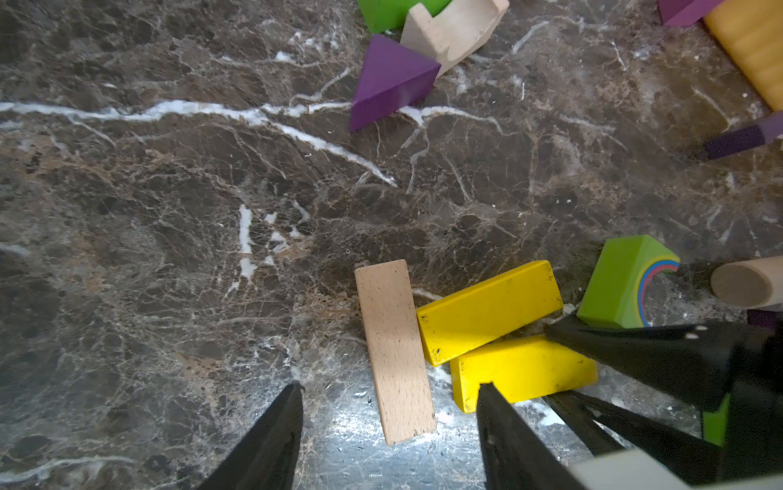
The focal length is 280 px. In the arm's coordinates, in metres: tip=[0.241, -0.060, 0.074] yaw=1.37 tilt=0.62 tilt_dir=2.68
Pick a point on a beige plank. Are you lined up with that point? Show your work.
Beige plank: at (403, 392)
Going straight down, the gripper lands at: (370, 357)
Error right in the image ≈ 0.018 m
Error up in the image ≈ -0.018 m
Image right, in the arm's axes = (cos(yaw), sin(yaw)) = (cos(1.37), sin(1.37)) = (0.199, 0.980)
Image up, in the arm's axes = (-sin(yaw), cos(yaw)) = (-0.980, 0.199)
Move = error right * image right + error up * image up = 0.018 * (0.199, 0.980) + (-0.018) * (-0.980, 0.199) = (0.021, 0.014) m
Target = tip + move = (0.241, -0.060) + (0.021, 0.014) = (0.262, -0.046) m
Distance to move = sqrt(0.021^2 + 0.014^2) = 0.025 m
Lined up (within 0.02 m)? 0.025 >= 0.02, so no
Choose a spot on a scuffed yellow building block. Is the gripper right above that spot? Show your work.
Scuffed yellow building block: at (469, 319)
Going straight down, the gripper lands at: (370, 357)
Error right in the image ≈ 0.057 m
Error up in the image ≈ 0.018 m
Image right, in the arm's axes = (cos(yaw), sin(yaw)) = (cos(1.37), sin(1.37)) = (0.199, 0.980)
Image up, in the arm's axes = (-sin(yaw), cos(yaw)) = (-0.980, 0.199)
Move = error right * image right + error up * image up = 0.057 * (0.199, 0.980) + 0.018 * (-0.980, 0.199) = (-0.006, 0.059) m
Target = tip + move = (0.241, -0.060) + (-0.006, 0.059) = (0.235, -0.001) m
Distance to move = sqrt((-0.006)^2 + 0.059^2) = 0.059 m
Lined up (within 0.02 m)? 0.059 >= 0.02, so no
